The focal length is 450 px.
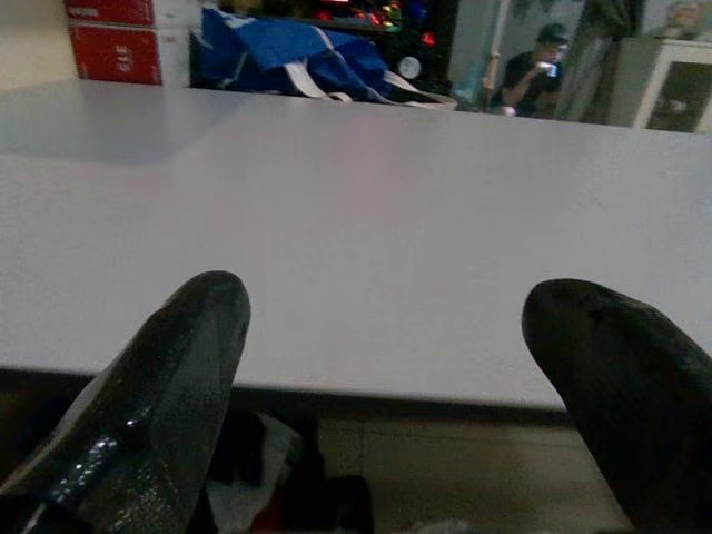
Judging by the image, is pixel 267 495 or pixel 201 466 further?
pixel 267 495

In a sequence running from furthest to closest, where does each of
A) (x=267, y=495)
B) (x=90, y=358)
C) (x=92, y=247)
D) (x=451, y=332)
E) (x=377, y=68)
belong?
(x=377, y=68) → (x=267, y=495) → (x=92, y=247) → (x=451, y=332) → (x=90, y=358)

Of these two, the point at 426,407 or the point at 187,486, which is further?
the point at 426,407

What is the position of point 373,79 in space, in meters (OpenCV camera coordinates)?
(0.035, -0.376, 0.936)

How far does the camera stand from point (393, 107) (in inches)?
27.30

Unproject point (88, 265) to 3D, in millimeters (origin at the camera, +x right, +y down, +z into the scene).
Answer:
(-149, 3, 250)

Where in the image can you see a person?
(532, 79)

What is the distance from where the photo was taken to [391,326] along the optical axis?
0.740 ft

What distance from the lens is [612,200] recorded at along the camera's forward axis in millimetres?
416

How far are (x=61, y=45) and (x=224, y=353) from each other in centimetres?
92.4

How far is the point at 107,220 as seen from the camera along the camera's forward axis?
0.299 metres

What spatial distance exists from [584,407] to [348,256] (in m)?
0.207

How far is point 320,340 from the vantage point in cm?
21.2

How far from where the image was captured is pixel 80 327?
206 millimetres

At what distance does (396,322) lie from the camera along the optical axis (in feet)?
0.753

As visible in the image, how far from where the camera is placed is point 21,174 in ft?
1.178

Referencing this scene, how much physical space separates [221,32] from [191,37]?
86 mm

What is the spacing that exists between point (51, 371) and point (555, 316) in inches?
7.55
